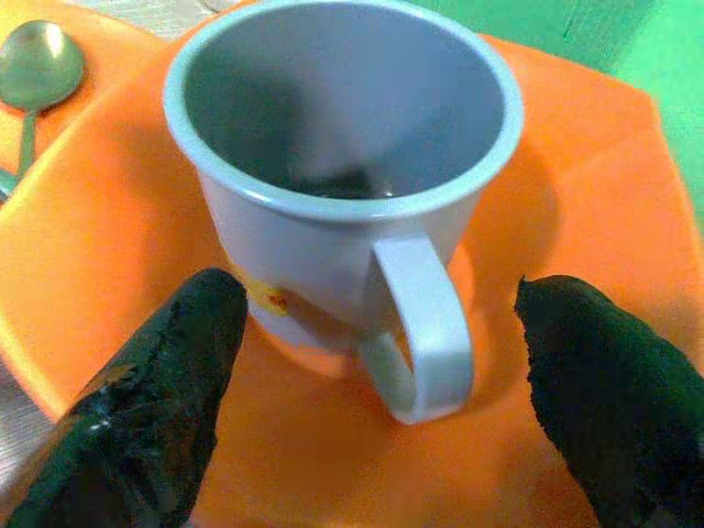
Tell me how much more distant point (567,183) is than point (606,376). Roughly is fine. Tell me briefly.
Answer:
Looks like 0.08 m.
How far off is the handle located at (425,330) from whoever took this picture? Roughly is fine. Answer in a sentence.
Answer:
That's 0.09 m.
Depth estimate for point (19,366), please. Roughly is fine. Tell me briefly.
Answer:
Somewhere near 0.10 m.
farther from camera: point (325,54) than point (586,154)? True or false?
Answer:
false
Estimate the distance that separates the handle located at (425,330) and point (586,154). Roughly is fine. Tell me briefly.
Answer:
approx 0.11 m
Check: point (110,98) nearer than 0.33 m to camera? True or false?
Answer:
true
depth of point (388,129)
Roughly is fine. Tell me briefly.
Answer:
Around 0.15 m.
